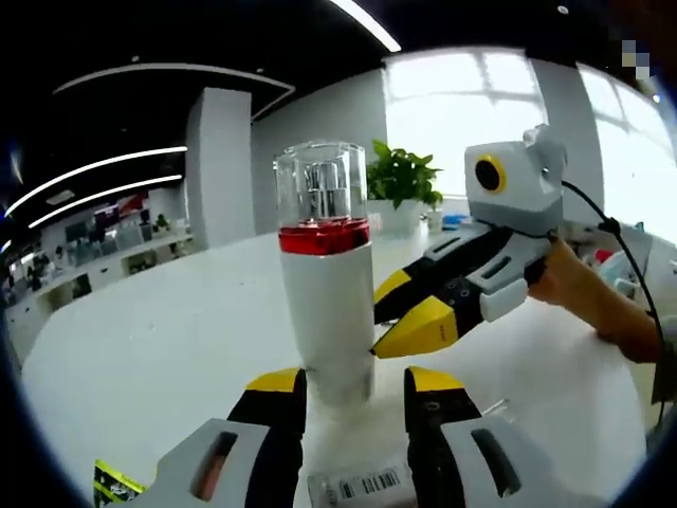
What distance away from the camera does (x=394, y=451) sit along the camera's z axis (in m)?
0.10

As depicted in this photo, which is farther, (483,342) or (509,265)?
(483,342)

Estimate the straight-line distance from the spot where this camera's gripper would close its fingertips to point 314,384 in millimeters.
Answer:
30

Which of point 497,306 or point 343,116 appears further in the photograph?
point 343,116

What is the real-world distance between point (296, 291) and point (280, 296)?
0.24m

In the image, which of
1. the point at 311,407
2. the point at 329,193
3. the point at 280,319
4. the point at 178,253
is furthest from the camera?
the point at 178,253

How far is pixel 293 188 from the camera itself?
3.72 inches

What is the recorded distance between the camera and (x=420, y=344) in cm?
11.3

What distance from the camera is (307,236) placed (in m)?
0.10

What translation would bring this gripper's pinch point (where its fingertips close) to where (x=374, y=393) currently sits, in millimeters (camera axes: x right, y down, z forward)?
(22, 47, 29)

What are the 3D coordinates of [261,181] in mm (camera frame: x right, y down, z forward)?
(-1414, -1380, 3237)

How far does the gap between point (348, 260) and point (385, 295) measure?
6.0cm

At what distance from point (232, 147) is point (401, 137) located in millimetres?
1903

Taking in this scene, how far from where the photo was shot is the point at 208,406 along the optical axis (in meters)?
0.13

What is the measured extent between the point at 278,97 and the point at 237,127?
928mm

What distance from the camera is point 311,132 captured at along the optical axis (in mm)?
2480

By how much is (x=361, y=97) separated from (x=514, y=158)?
2645 mm

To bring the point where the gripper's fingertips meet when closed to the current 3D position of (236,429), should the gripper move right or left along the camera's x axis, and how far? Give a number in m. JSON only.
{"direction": "left", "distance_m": 0.036}

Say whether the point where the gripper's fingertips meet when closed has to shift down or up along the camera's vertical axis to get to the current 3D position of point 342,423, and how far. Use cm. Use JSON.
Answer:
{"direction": "down", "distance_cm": 5.6}

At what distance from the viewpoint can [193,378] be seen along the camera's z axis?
0.510ft

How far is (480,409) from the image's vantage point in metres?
0.12

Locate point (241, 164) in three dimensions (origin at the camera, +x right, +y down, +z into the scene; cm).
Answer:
(-127.9, -121.6, 224.2)

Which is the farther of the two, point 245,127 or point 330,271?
point 245,127

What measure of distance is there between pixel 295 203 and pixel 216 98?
9.605ft

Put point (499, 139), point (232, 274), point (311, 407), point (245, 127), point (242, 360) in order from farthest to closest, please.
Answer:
point (245, 127) > point (499, 139) > point (232, 274) > point (242, 360) > point (311, 407)

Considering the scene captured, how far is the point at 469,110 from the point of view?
152.9 centimetres

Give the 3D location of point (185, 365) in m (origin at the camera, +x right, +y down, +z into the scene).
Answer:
(-0.170, 0.102, 0.170)
